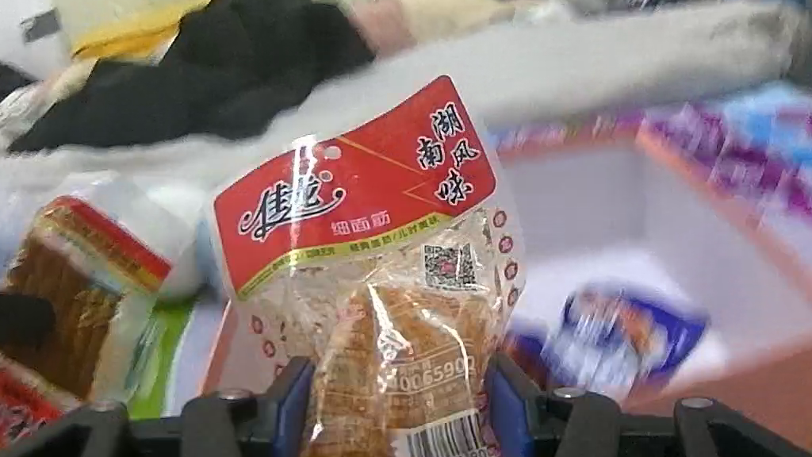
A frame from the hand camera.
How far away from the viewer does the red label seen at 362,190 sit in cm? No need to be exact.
17 cm
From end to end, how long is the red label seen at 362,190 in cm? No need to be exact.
9 cm
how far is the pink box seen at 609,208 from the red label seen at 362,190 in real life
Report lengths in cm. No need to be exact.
39 cm
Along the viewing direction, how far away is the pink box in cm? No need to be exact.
51 cm
